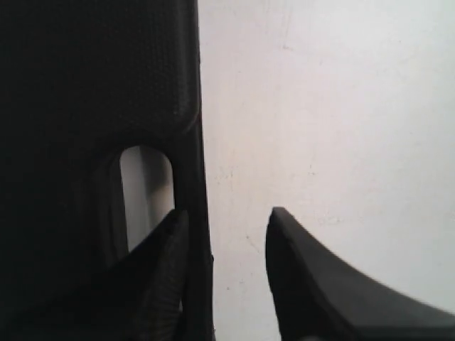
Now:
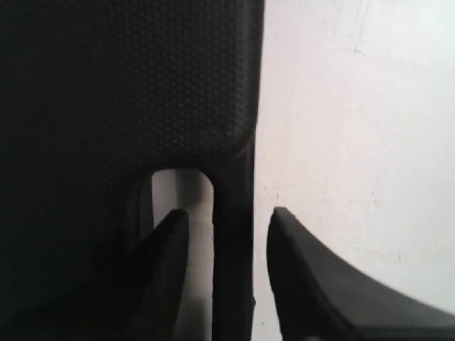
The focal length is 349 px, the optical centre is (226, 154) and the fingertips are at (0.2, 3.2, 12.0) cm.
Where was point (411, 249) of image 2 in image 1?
[347, 212]
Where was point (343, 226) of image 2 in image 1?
[288, 196]
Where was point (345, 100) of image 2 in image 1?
[279, 89]
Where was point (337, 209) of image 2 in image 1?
[282, 183]
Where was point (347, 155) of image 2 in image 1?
[285, 136]
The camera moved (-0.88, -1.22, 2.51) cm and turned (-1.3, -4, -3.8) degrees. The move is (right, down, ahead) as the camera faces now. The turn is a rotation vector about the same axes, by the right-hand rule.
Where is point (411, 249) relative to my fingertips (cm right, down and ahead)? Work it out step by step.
Match in image 1: (347, 212)
Lens distortion: small
Corrected for the turn = (347, 212) rotated by (1.3, 4, 3.8) degrees = (370, 214)
Shift in x = 370 - 411 = -41 px
Pixels from centre = 370 - 226 = 144 px
Depth = (focal length * move right - pixels from centre * move ahead) / shift = (349 * (-0.88) - 144 * 2.51) / (-41) = (-307.12 - 361.44) / (-41) = -668.56 / (-41) = 16.3 cm
Right of the camera = (x - centre x) * depth / focal length = (411 - 226) * 16.3 / 349 = 8.6 cm
Down from the camera = (y - centre y) * depth / focal length = (249 - 154) * 16.3 / 349 = 4.4 cm
From the fingertips = (right, down, depth) - fingertips = (8.6, 4.4, 16.3) - (0.2, 3.2, 12.0) = (8.4, 1.2, 4.3) cm
If I closed now, would that point be between the fingertips? no
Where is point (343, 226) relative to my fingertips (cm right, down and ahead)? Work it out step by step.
Match in image 1: (288, 196)
Lens distortion: small
Corrected for the turn = (288, 196) rotated by (1.3, 4, 3.8) degrees = (311, 193)
Shift in y = 193 - 226 = -33 px
Pixels from centre = 193 - 154 = 39 px
Depth = (focal length * move down - pixels from centre * move ahead) / shift = (349 * (-1.22) - 39 * 2.51) / (-33) = (-425.78 - 97.89) / (-33) = -523.67 / (-33) = 15.9 cm
Right of the camera = (x - centre x) * depth / focal length = (343 - 226) * 15.9 / 349 = 5.3 cm
Down from the camera = (y - centre y) * depth / focal length = (226 - 154) * 15.9 / 349 = 3.3 cm
From the fingertips = (right, down, depth) - fingertips = (5.3, 3.3, 15.9) - (0.2, 3.2, 12.0) = (5.1, 0.1, 3.9) cm
If I closed now, would that point be between the fingertips? no
